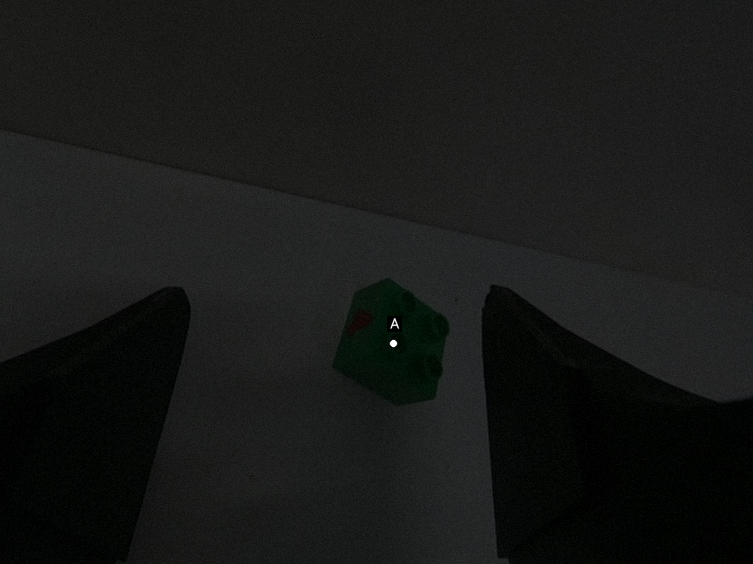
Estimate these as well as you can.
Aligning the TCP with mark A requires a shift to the right.
